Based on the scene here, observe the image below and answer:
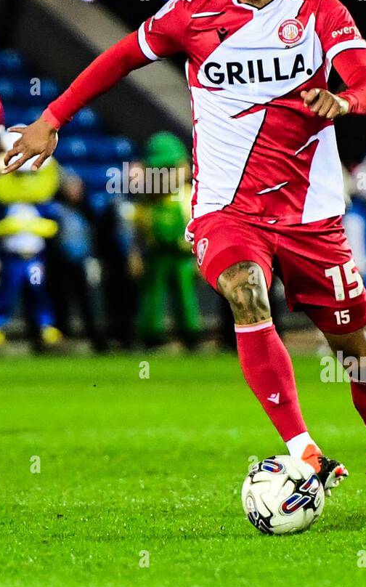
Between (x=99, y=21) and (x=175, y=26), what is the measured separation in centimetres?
1592

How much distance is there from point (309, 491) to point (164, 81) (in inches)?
616

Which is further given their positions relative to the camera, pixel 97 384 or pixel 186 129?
pixel 186 129

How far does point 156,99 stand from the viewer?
20.2 meters

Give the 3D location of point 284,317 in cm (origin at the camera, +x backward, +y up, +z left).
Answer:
(-1804, -27, -114)

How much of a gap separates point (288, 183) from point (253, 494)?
3.75ft

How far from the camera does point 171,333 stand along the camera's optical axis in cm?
1801

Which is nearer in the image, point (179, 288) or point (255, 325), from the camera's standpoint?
point (255, 325)

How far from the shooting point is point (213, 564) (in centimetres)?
497

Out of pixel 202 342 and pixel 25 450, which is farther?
pixel 202 342

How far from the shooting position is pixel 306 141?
5.84 m

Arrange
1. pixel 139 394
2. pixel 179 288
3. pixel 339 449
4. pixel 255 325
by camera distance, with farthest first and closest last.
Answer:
pixel 179 288
pixel 139 394
pixel 339 449
pixel 255 325

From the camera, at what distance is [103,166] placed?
802 inches

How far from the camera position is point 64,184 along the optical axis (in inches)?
651

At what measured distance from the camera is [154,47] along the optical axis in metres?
5.86

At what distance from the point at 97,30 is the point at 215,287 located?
16.1 meters

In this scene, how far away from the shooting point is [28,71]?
22.3 m

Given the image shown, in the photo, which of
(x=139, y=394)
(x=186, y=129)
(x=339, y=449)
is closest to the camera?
(x=339, y=449)

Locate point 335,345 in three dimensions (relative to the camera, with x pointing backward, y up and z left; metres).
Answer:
(-5.80, -0.19, -0.55)

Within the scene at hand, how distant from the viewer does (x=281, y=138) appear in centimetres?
583

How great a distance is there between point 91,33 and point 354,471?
14.6 metres

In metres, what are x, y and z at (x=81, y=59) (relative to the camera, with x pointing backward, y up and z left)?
(-21.21, 3.13, 1.35)

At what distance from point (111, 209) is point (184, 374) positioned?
12.0 feet
